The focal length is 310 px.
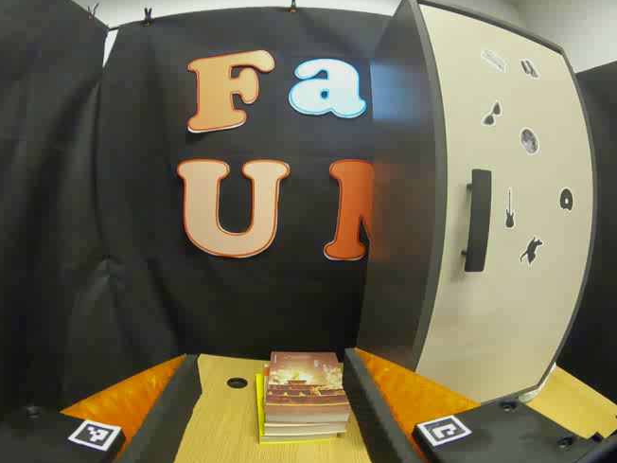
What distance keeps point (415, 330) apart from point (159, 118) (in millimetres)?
949

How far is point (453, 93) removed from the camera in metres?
0.35

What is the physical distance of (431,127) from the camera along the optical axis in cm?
38.1

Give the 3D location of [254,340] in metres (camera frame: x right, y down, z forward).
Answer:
(-0.165, 0.394, 0.907)

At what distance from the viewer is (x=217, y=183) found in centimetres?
85.7

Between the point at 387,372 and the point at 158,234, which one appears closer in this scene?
the point at 387,372

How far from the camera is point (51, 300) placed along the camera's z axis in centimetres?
57.4

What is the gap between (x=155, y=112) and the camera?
32.48 inches

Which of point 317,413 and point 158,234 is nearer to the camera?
point 317,413

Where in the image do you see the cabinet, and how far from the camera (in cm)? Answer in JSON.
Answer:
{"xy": [506, 207], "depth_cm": 36.8}

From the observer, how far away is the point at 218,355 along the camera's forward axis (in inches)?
36.16

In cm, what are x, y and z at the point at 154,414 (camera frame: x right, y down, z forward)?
(-5.4, 7.8, 8.3)

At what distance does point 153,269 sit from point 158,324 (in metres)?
0.22

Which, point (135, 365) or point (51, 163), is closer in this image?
point (51, 163)

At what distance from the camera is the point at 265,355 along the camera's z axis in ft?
3.00

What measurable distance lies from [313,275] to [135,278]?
0.56 metres

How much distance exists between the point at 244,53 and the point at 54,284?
992 mm

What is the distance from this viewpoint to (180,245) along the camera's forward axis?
880 mm
